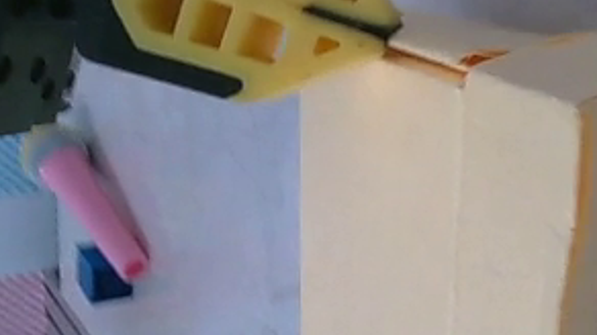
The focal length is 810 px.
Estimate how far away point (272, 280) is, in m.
0.407
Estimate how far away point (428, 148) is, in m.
0.184
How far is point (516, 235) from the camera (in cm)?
15.1
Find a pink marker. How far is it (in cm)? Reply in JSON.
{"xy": [54, 154], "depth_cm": 61.4}
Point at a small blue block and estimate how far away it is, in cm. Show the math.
Pixel: (99, 278)
Edge pixels: (77, 256), (116, 299)
Size in the image = sqrt((116 - 77)^2 + (299 - 256)^2) = 58 px
Physical size: about 4.4 cm
Depth = focal length * physical size / size in the image = 810 * 4.4 / 58 = 61.4 cm
